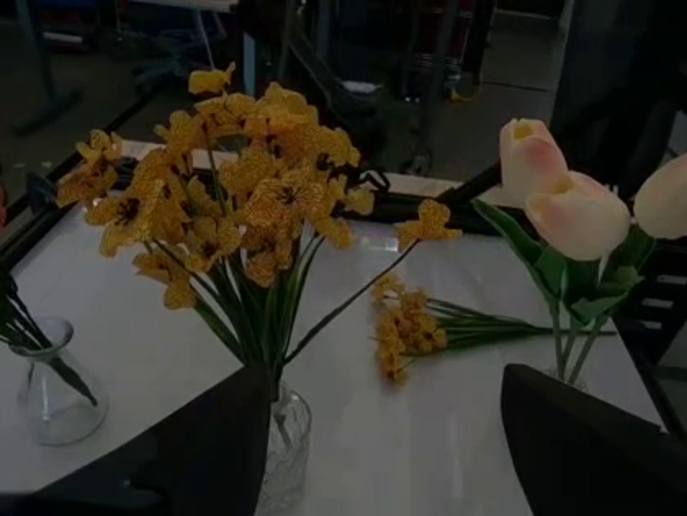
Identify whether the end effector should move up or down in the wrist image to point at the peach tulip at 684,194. Up.
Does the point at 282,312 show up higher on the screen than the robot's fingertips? Yes.
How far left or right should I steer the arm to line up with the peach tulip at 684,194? Right 13.3 centimeters.
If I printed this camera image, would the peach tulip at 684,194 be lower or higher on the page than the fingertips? Higher.
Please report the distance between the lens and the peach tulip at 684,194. 22.1 centimeters.
